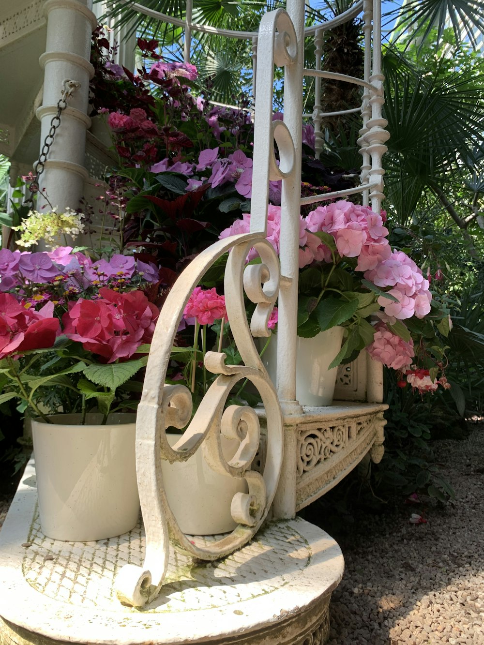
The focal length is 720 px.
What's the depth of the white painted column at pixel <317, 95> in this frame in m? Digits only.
2.13

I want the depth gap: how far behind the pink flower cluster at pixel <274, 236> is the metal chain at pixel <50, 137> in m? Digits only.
0.73

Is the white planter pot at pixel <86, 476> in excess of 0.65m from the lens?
yep

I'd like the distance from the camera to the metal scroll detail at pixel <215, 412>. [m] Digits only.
1.00

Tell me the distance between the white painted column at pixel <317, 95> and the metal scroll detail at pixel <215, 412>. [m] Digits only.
1.42

